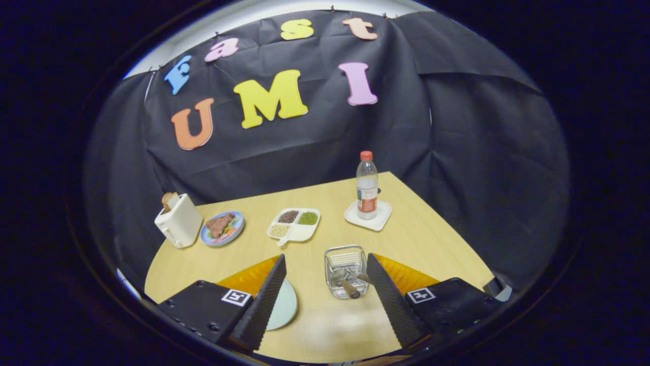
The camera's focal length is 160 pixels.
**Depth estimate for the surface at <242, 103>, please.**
65.1 centimeters

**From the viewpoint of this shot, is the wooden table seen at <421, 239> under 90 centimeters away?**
Yes

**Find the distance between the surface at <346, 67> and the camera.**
63.2 centimeters

